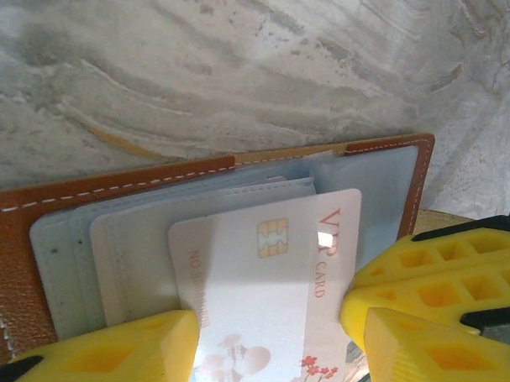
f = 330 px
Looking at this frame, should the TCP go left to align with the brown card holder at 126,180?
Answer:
yes
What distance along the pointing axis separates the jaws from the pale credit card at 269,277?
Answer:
about 0.008 m
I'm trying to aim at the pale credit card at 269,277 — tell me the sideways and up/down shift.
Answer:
left by 0.002 m, up by 0.011 m
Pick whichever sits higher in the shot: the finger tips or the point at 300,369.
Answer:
the finger tips
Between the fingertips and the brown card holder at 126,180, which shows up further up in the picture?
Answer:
the brown card holder at 126,180
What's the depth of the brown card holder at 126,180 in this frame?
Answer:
about 0.072 m
